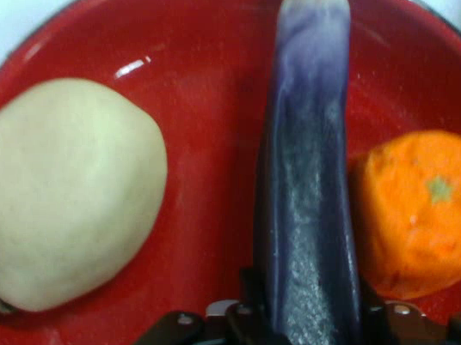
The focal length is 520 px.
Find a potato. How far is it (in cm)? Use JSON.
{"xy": [66, 192], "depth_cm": 18.7}
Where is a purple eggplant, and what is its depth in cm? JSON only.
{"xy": [308, 192], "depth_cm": 16.8}
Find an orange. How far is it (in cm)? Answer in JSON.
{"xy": [423, 210], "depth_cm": 18.3}
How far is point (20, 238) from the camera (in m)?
0.189
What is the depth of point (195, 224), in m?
0.241
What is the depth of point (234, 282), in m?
0.233
